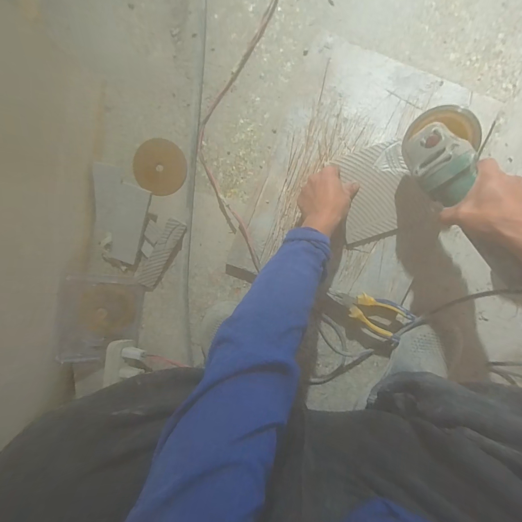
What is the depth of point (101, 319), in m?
0.555
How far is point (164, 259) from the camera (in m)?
0.558
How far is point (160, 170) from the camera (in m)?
0.551
